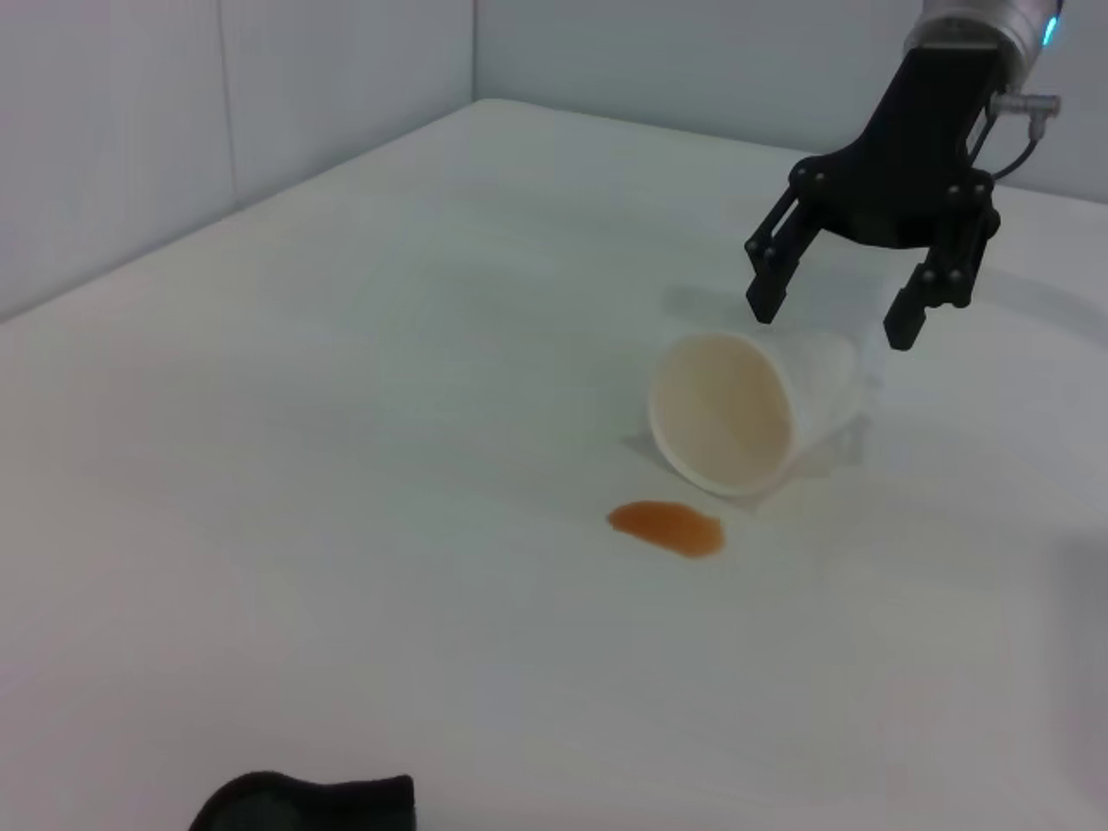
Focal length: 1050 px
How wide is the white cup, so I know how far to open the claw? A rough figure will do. 67 millimetres
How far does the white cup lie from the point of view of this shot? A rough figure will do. 459 millimetres
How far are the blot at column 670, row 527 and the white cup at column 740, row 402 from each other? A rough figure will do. 70 millimetres
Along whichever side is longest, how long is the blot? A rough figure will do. 43 millimetres
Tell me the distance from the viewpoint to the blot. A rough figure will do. 426 millimetres
